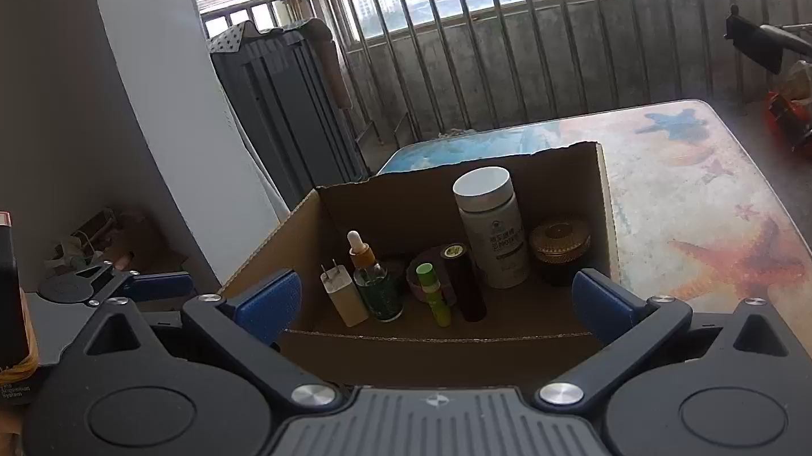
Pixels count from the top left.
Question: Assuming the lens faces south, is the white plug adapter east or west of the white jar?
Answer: east

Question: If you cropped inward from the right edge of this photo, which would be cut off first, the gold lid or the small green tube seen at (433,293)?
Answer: the gold lid

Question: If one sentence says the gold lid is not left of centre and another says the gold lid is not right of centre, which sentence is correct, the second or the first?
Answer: the first

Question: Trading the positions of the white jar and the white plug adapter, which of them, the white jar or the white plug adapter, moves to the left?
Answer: the white jar

